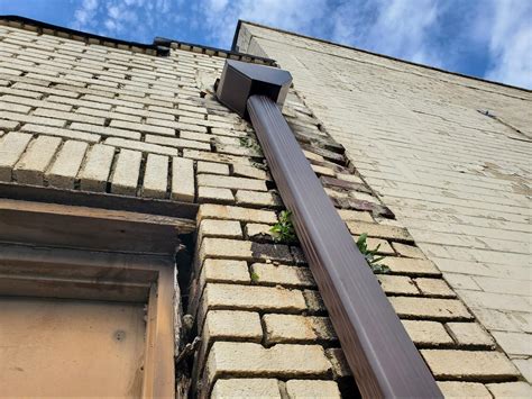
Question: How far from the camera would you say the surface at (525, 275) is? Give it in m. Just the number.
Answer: 1.347

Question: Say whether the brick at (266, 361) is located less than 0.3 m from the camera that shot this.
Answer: no

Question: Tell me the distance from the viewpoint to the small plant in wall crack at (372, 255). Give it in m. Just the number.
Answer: 1.050

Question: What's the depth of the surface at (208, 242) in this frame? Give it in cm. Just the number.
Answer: 97.8

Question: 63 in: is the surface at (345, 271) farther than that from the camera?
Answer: no

